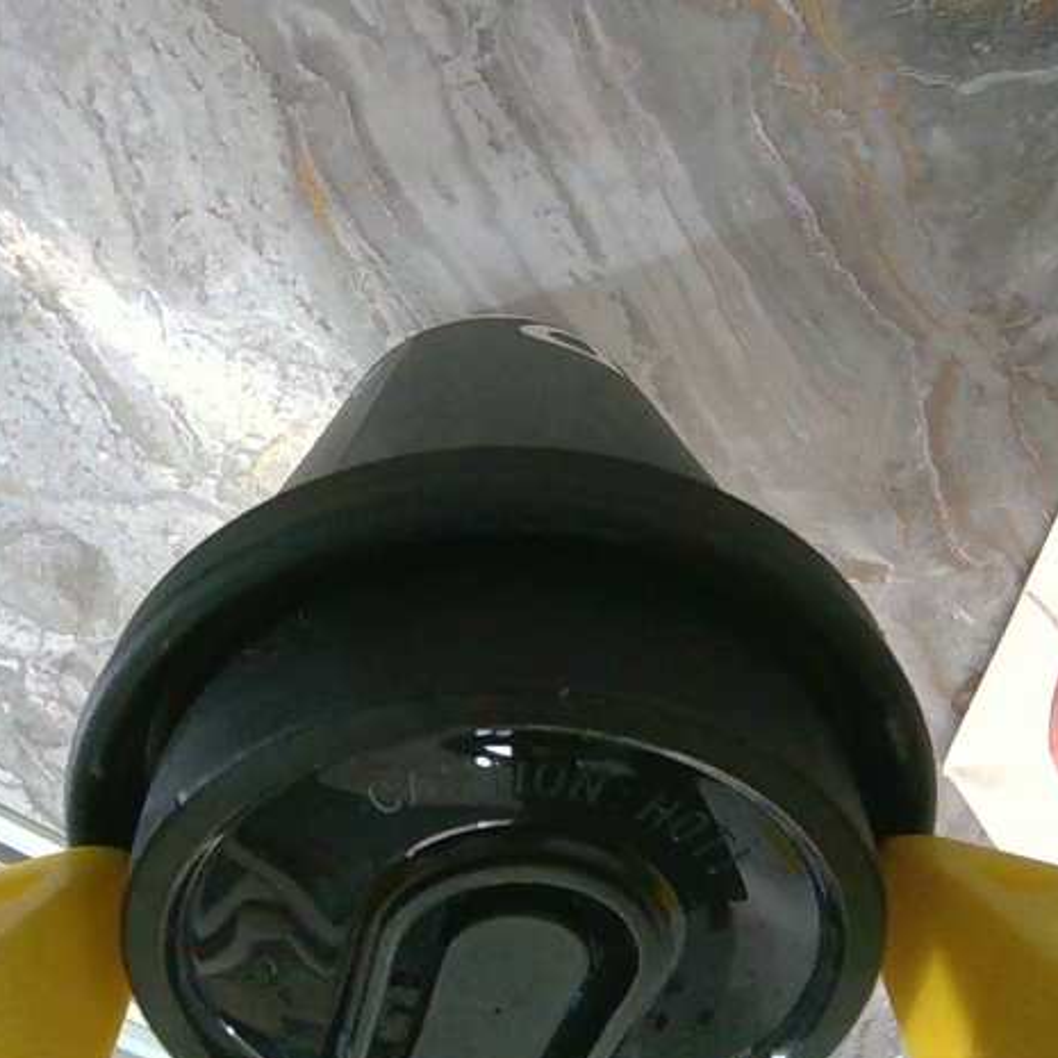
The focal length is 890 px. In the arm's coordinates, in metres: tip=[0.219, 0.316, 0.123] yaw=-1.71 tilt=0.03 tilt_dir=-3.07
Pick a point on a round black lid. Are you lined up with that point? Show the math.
Round black lid: at (497, 754)
Where the gripper would land: (509, 883)
Gap right in the image: about -0.001 m
Gap up in the image: about 0.027 m
Image right, in the arm's axes = (cos(yaw), sin(yaw)) = (cos(-1.71), sin(-1.71)) = (-0.139, -0.990)
Image up, in the arm's axes = (-sin(yaw), cos(yaw)) = (0.990, -0.139)
Move = gap right * image right + gap up * image up = -0.001 * (-0.139, -0.990) + 0.027 * (0.990, -0.139) = (0.027, -0.003) m
New position = tip + move = (0.219, 0.316) + (0.027, -0.003) = (0.246, 0.313) m
Distance to move = sqrt(0.027^2 + (-0.003)^2) = 0.027 m
Lined up (within 0.02 m)? 0.027 >= 0.02, so no
